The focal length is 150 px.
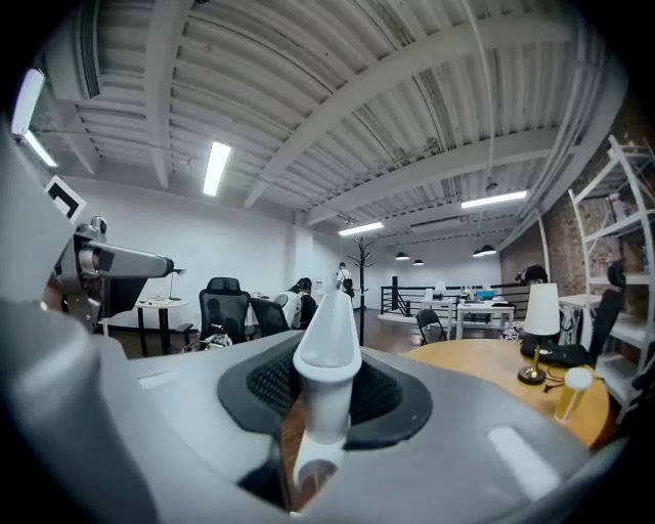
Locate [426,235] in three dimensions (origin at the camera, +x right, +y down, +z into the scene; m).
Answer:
(2.930, -0.688, 4.216)

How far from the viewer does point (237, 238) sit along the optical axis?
294.9 centimetres

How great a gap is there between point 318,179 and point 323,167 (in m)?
0.35

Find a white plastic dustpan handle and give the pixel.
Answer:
[325, 347]

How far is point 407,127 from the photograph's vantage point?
4.680 ft

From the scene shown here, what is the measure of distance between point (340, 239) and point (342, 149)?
3.42 m

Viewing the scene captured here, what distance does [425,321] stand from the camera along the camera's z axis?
60.34 inches

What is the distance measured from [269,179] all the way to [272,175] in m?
0.13

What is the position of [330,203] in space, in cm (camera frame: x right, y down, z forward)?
(1.3, -124.0, 333.7)

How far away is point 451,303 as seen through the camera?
228.3 centimetres

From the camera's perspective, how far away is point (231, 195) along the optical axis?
2817 mm

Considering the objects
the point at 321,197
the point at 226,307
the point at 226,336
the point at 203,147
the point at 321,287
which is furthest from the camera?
the point at 321,287

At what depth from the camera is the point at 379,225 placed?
10.667 feet

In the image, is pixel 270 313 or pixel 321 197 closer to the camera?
pixel 270 313

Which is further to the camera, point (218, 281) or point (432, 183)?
point (432, 183)

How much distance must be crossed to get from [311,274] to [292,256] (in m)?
0.70

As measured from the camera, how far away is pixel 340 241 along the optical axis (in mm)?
5200

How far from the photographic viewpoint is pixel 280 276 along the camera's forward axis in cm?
364.6
